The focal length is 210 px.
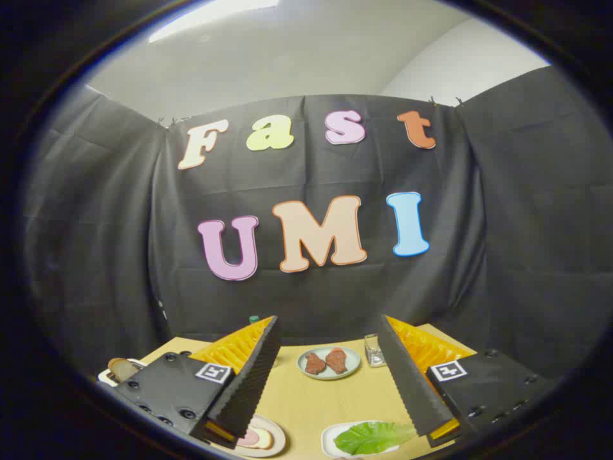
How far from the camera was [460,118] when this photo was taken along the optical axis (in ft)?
2.619

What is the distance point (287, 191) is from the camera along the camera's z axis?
0.896 metres

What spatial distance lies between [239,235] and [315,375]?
696 millimetres

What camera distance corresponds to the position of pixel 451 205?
792mm

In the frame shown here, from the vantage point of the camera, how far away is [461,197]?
0.774m

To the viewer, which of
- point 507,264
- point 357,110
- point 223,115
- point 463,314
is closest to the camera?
point 507,264

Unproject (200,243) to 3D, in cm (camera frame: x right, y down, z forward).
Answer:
(-51.2, 6.8, 91.2)

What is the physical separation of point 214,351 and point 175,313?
1055 mm

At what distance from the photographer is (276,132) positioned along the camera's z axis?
934 mm

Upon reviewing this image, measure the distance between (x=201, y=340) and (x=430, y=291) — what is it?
1.100 m

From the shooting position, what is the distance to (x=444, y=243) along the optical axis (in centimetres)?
78.0

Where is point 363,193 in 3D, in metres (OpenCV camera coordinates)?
(0.238, -0.183, 0.863)

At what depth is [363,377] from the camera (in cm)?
44.9

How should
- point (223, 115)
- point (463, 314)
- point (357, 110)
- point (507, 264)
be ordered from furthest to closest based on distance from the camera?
point (223, 115)
point (357, 110)
point (463, 314)
point (507, 264)

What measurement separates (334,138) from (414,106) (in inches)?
22.25

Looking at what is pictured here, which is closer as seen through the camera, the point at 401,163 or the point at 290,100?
the point at 401,163

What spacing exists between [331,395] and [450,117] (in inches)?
60.30

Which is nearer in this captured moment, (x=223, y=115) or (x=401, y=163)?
(x=401, y=163)

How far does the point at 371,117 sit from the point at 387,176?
0.398 metres

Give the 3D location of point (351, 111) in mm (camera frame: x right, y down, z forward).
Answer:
(206, -709, 907)

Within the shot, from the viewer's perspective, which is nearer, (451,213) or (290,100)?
(451,213)

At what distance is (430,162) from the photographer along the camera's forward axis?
84.5 cm

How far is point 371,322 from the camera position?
0.809m
